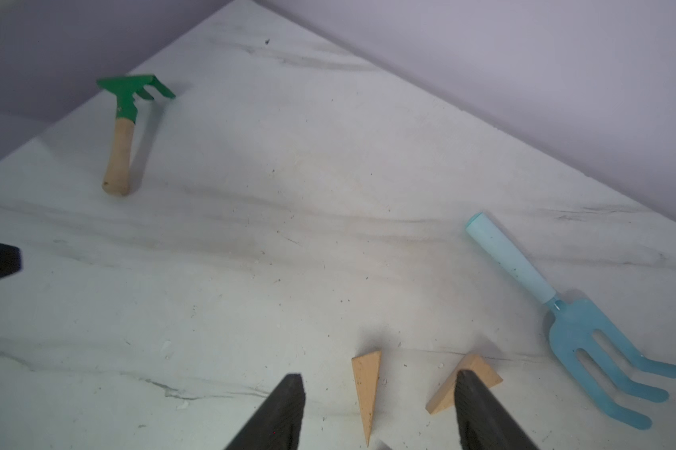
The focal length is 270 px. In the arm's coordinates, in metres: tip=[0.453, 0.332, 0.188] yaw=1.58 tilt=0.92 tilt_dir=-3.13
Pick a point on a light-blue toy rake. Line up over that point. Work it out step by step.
Light-blue toy rake: at (579, 327)
Going straight down, the gripper lands at: (378, 382)
Offset right in the picture ≈ 0.192 m
Offset up in the picture ≈ 0.046 m
Picture right, in the arm's axes = (cos(yaw), sin(yaw)) = (cos(1.58), sin(1.58)) = (-0.009, 1.000)
Picture up, in the arm's axes = (-sin(yaw), cos(yaw)) = (-1.000, -0.009)
Move = offset right × picture right + offset up × picture up = 0.192 × (-0.009, 1.000) + 0.046 × (-1.000, -0.009) = (-0.048, 0.192) m
Target = tip + move = (0.453, 0.332) + (-0.048, 0.192) = (0.405, 0.524) m
Length of the move = √((-0.048)² + 0.192²) = 0.198 m
Lined up already (within 0.02 m)? 0.198 ≥ 0.02, so no
